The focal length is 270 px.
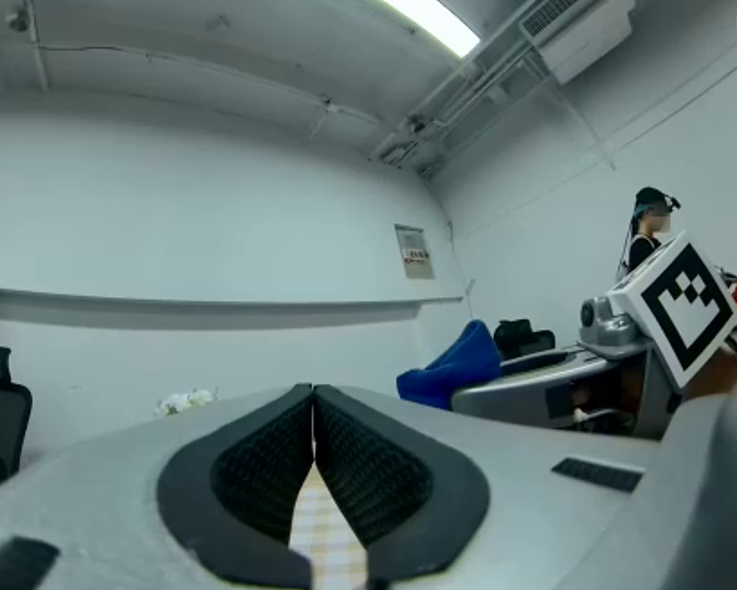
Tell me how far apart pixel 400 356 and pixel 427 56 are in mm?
2624

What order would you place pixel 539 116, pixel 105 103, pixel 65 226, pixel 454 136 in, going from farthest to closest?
pixel 454 136 → pixel 539 116 → pixel 105 103 → pixel 65 226

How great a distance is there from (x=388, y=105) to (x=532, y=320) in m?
2.442

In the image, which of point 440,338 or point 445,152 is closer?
point 440,338

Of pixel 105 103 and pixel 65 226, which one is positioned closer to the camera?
pixel 65 226

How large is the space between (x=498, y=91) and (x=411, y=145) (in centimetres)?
107.5

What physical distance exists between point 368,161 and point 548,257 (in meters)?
1.953

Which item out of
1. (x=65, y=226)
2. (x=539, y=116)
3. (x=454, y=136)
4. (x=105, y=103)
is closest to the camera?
(x=65, y=226)

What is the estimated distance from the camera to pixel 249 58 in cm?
148.0

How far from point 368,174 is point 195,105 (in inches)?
68.33

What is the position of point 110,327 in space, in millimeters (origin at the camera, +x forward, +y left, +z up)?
(1113, 1417, -244)

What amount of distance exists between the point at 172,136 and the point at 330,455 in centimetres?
222.5

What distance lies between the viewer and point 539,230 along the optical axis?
2.351m

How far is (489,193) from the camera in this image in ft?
8.907

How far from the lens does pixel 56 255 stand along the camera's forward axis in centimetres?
85.9

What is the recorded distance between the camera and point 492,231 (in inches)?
106.49

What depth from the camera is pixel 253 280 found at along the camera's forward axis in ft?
5.184

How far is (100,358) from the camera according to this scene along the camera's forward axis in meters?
1.047

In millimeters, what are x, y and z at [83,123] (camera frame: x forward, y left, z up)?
(970, 1904, 1132)

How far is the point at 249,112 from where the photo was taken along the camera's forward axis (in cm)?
180.7

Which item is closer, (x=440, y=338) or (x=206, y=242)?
(x=206, y=242)

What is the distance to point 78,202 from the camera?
37.62 inches

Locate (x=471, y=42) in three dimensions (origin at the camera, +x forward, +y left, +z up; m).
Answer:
(1.366, -0.795, 1.633)
